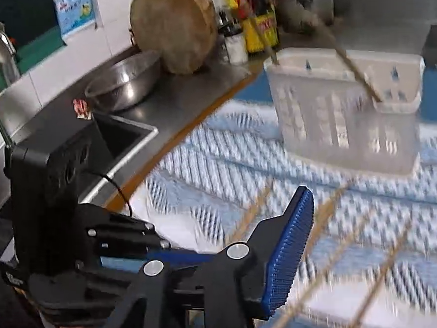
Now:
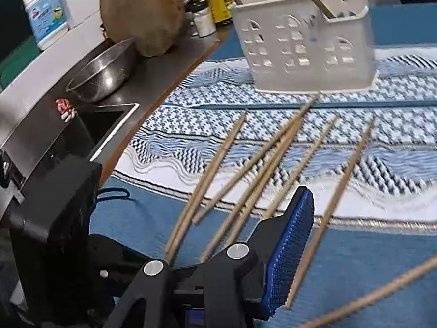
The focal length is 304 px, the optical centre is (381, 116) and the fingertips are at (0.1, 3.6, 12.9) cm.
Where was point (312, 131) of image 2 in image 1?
[344, 221]
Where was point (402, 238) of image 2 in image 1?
out of view
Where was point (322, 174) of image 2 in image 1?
[352, 275]
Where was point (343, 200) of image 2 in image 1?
[372, 309]
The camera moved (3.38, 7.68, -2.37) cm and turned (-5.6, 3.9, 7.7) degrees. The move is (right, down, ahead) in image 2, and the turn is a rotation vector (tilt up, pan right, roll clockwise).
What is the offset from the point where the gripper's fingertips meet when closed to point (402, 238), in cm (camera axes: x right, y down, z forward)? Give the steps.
Same point in image 1: out of view, so can't triangulate
Depth ≈ 24.5 cm
Right of the camera ≈ 1.8 cm
Down from the camera ≈ 10.4 cm
From the fingertips = (right, down, depth) - fingertips = (1.8, 10.4, 24.5) - (0.1, 3.6, 12.9) = (1.7, 6.8, 11.6) cm
If I closed now, would that point be between the fingertips? no
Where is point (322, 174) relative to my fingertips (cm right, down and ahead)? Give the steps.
Same point in image 1: (352, 275)
Lens distortion: too large to triangulate
Depth ≈ 31.1 cm
Right of the camera ≈ -6.2 cm
Down from the camera ≈ 6.1 cm
From the fingertips = (right, down, depth) - fingertips = (-6.2, 6.1, 31.1) - (0.1, 3.6, 12.9) = (-6.3, 2.5, 18.2) cm
If I closed now, would that point be between the fingertips? no
